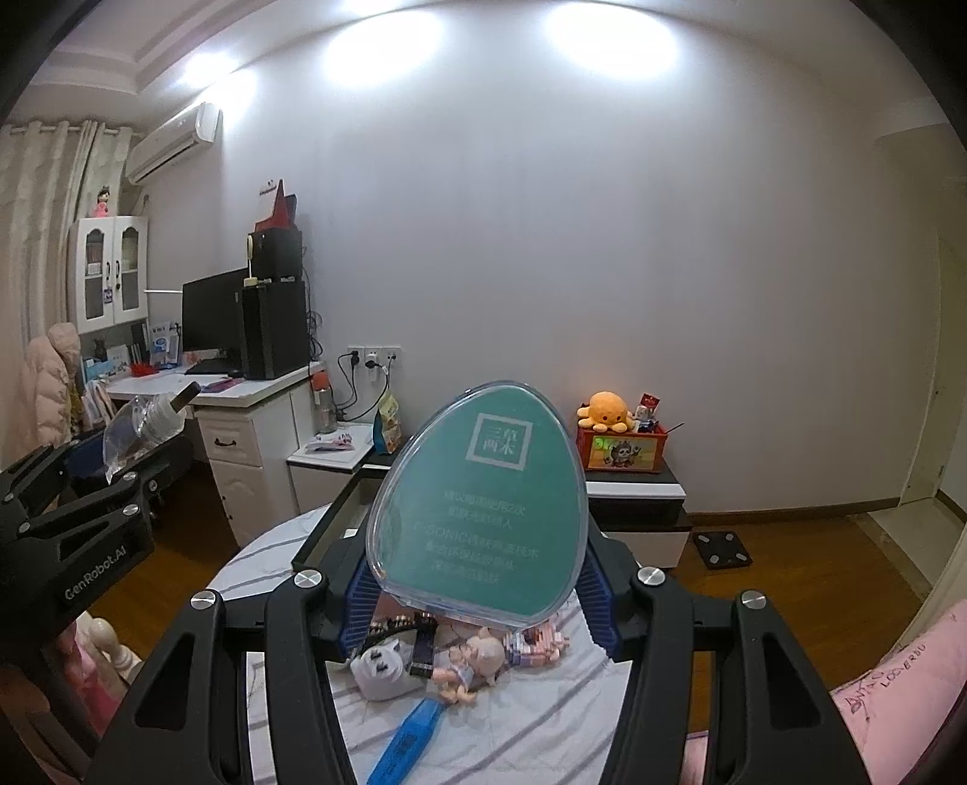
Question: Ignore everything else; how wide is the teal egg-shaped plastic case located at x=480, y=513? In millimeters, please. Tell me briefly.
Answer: Somewhere near 53 mm.

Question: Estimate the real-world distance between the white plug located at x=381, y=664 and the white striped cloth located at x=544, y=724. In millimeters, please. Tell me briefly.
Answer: About 148 mm.

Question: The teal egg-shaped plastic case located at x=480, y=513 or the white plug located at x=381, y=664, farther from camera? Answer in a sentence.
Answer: That's the white plug.

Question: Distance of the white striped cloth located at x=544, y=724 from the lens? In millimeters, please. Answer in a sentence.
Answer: The camera is 228 mm from the white striped cloth located at x=544, y=724.

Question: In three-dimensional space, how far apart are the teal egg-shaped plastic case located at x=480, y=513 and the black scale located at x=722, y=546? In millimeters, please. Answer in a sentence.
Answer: It's about 1778 mm.

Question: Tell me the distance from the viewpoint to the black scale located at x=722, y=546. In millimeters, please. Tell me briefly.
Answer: About 1343 mm.

